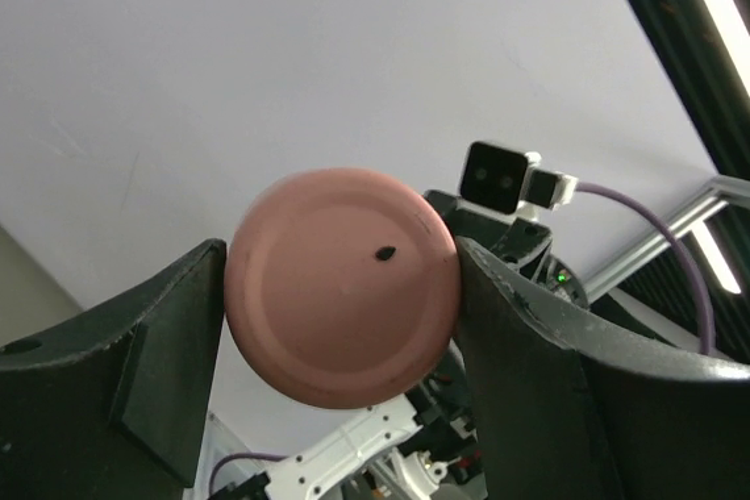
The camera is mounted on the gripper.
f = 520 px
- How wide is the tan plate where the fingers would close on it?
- 2.3 in
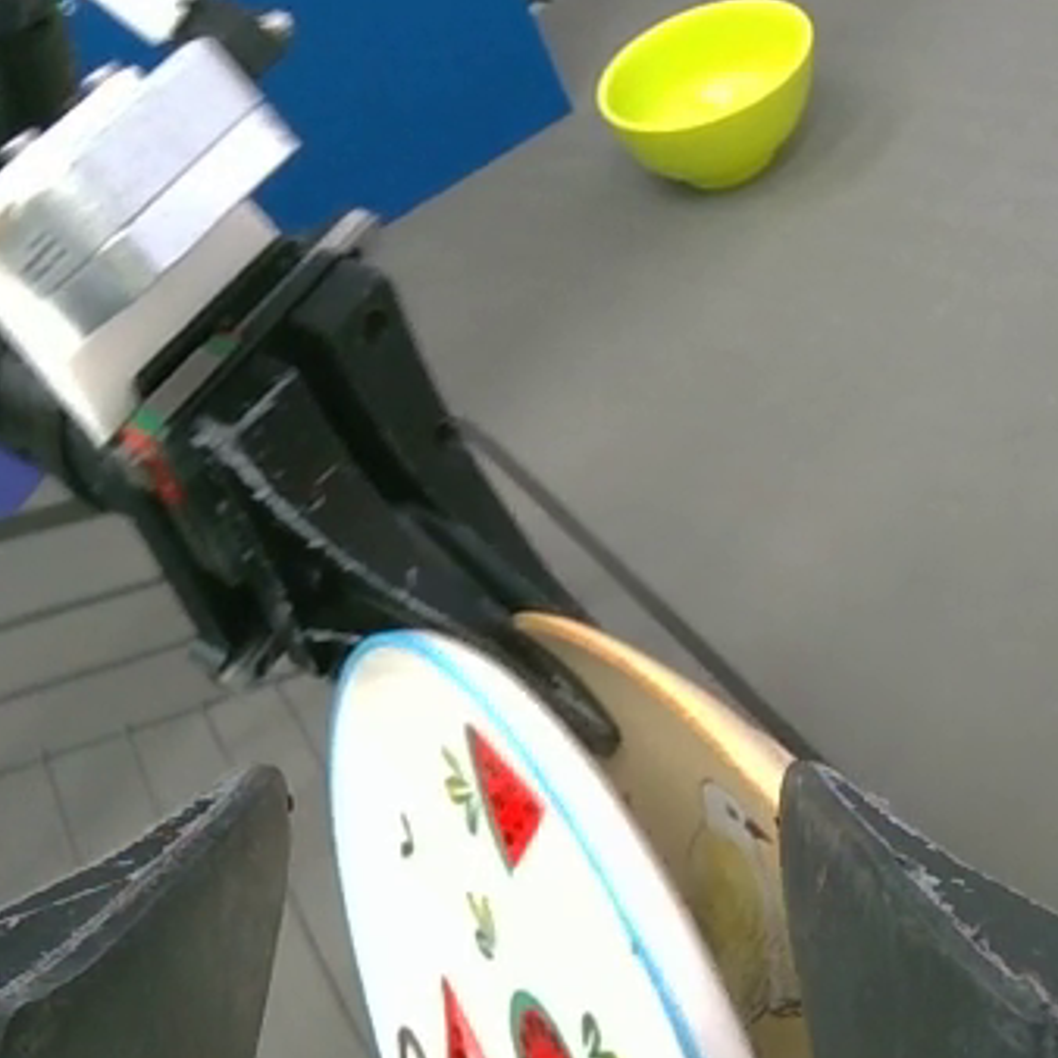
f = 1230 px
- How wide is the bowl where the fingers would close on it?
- 4.3 in
